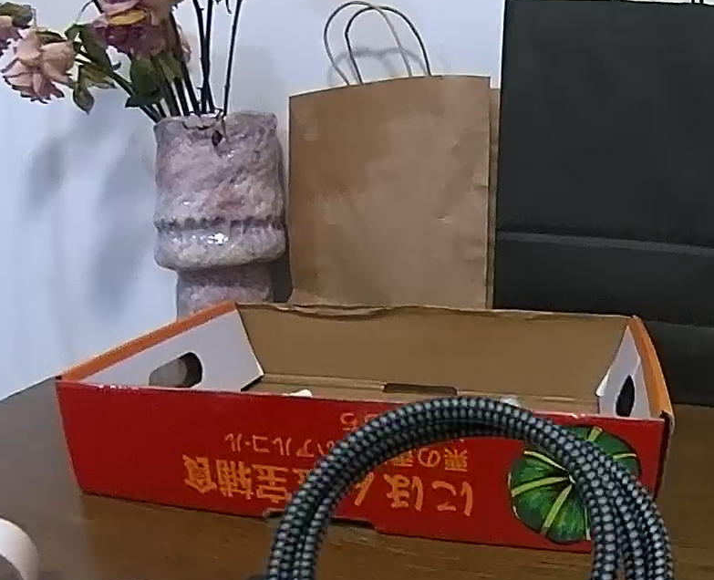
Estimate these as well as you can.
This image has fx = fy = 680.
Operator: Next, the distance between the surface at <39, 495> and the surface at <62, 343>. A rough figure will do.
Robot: Straight line: 0.57 meters.
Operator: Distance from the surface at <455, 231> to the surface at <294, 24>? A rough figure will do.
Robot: I get 0.31 meters.
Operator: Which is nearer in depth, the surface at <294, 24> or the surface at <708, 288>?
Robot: The surface at <708, 288> is nearer the lens.
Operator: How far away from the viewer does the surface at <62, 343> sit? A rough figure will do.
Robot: 0.91 meters or so.
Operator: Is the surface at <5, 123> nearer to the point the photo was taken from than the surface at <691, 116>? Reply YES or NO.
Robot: NO
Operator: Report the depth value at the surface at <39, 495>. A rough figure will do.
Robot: Looks like 0.38 meters.
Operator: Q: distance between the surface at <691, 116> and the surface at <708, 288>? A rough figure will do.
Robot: The distance is about 0.14 meters.
